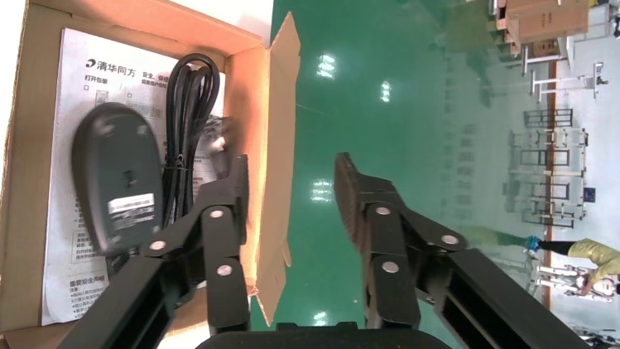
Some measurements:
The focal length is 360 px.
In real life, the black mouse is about 11.0 centimetres long.
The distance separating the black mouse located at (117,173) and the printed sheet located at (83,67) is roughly 8.3 centimetres.
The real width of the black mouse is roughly 6.4 centimetres.
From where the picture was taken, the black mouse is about 26.4 centimetres away.
